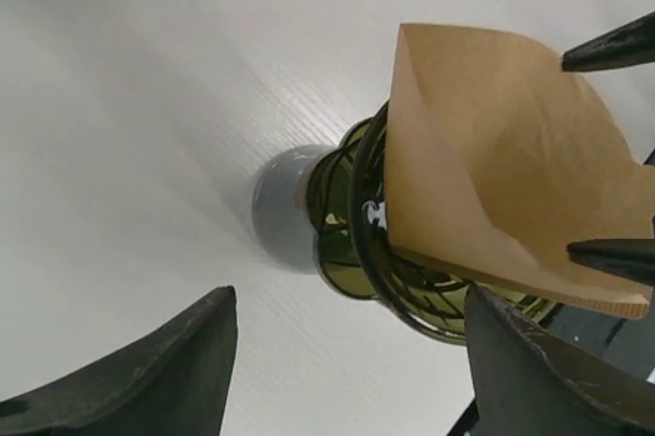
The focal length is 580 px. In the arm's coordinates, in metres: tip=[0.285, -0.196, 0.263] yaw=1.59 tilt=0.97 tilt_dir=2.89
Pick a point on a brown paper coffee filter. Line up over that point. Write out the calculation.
Brown paper coffee filter: at (510, 165)
Spot straight below the gripper: (216, 267)
Gap right in the image ≈ 0.070 m
Gap up in the image ≈ 0.040 m
Image right, in the arm's axes = (cos(yaw), sin(yaw)) = (cos(1.59), sin(1.59)) = (-0.019, 1.000)
Image up, in the arm's axes = (-sin(yaw), cos(yaw)) = (-1.000, -0.019)
Move = gap right × image right + gap up × image up = 0.070 × (-0.019, 1.000) + 0.040 × (-1.000, -0.019) = (-0.041, 0.069) m
Goal = tip + move = (0.285, -0.196) + (-0.041, 0.069) = (0.244, -0.127) m
Distance to move = √((-0.041)² + 0.069²) = 0.080 m
Lined up to begin with (within 0.02 m)? 0.080 ≥ 0.02, so no
